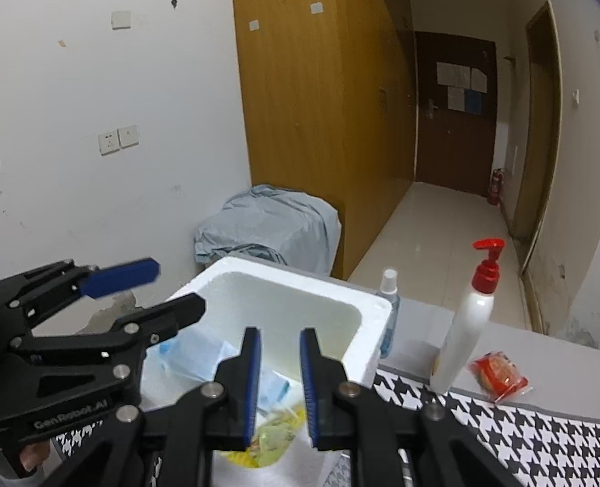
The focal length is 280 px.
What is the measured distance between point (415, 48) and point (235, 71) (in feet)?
8.90

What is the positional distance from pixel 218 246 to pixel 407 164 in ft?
8.11

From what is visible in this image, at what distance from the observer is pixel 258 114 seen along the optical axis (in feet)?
4.61

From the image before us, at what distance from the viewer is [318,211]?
1355mm

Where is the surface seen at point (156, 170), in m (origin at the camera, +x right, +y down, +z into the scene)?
(-0.605, -0.323, 1.061)

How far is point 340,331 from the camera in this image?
0.746 feet

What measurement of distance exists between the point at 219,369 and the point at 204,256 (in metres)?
1.23

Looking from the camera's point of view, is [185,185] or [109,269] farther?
[185,185]

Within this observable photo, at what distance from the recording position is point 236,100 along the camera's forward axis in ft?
4.47

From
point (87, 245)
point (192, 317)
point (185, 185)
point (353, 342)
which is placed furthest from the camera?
point (185, 185)

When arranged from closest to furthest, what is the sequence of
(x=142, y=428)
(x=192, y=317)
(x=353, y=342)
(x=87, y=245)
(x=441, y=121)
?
(x=142, y=428)
(x=192, y=317)
(x=353, y=342)
(x=87, y=245)
(x=441, y=121)

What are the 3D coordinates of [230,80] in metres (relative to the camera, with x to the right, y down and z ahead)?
(-0.349, -0.880, 1.285)

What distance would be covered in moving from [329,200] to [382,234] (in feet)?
3.22

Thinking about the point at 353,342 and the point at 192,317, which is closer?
the point at 192,317

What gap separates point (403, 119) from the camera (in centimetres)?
241.3

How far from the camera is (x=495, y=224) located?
2.39 metres

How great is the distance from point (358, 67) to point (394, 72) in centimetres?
93.5

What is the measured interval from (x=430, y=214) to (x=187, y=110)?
2360 mm

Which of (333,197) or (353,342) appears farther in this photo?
(333,197)

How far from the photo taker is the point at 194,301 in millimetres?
140

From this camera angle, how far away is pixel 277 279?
24.6 centimetres

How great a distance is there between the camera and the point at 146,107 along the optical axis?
3.064 feet

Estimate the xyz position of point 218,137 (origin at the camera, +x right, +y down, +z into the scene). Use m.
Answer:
(-0.409, -0.549, 1.330)
